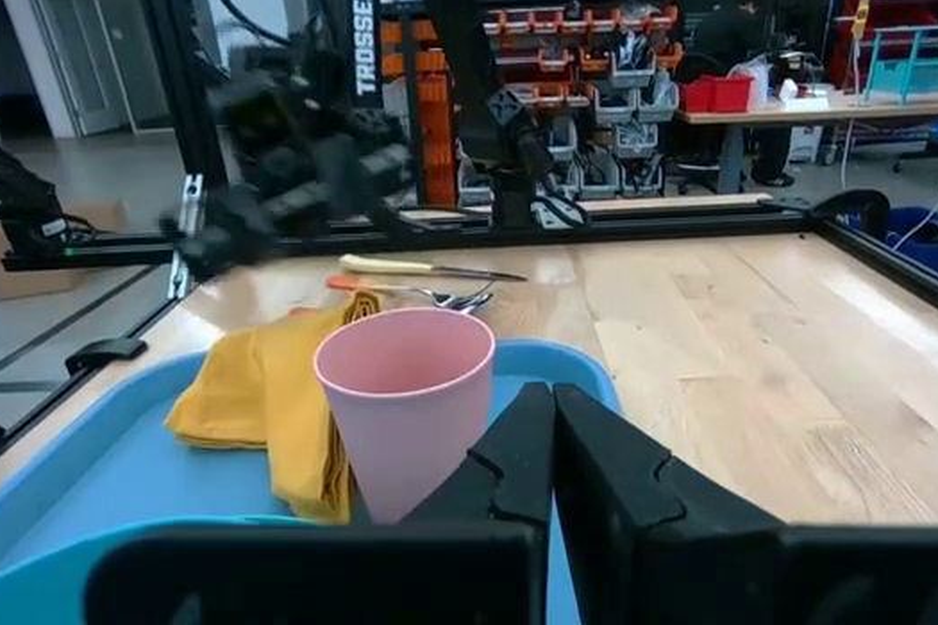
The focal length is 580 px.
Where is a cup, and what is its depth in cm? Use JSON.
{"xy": [402, 365], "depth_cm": 28.1}
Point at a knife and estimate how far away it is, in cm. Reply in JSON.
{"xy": [358, 265], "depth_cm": 62.2}
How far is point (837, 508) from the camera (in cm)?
29.6
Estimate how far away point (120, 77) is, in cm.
469.1
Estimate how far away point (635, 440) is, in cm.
7.7
